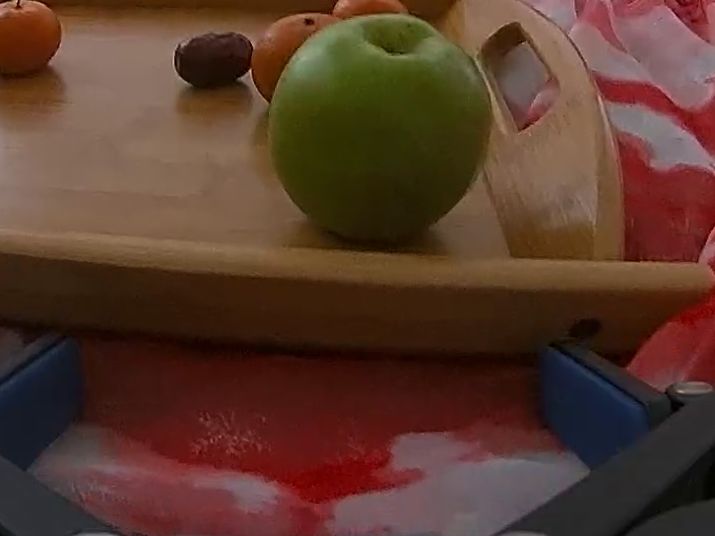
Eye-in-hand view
(1) If the frame stays fixed, which way must the picture move to put the wooden tray at x=104, y=196 in the centre, left or right?
a) left
b) right
Solution: b) right
(2) If I poke the wooden tray at x=104, y=196 on its right side, will it slide toward the centre of the photo?
a) yes
b) no
Solution: b) no
